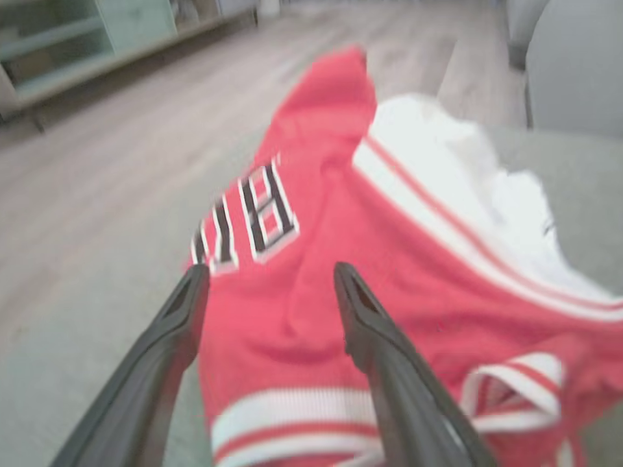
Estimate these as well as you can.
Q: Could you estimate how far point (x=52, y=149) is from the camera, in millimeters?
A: 1139 millimeters
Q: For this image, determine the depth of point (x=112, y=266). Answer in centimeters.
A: 18.2 centimeters
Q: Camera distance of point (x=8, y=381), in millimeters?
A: 130 millimeters
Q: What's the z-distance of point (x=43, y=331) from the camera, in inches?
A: 5.9 inches
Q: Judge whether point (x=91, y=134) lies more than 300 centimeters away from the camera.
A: no
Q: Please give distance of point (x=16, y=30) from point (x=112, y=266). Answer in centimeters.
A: 180.3 centimeters
